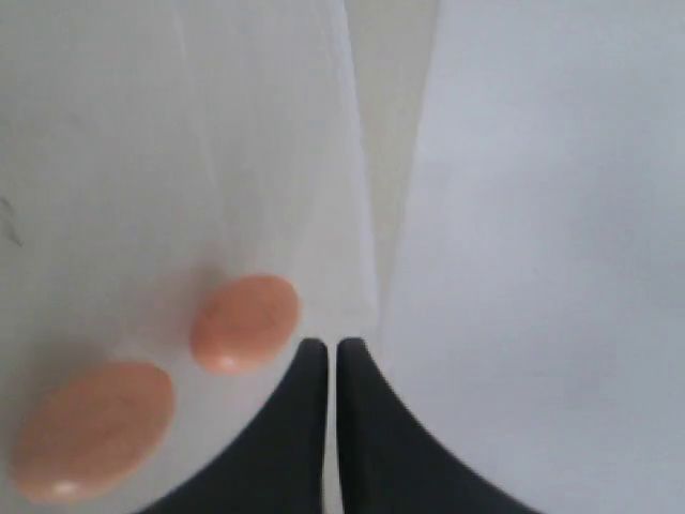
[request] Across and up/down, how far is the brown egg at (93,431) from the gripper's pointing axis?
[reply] Move the gripper 3.1 in to the left and 1.9 in down.
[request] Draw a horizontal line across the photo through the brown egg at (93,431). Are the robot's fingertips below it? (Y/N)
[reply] N.
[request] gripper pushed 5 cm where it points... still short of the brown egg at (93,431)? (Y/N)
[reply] N
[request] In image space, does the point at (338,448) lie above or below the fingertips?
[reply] The point at (338,448) appears below the fingertips in the 2D image.
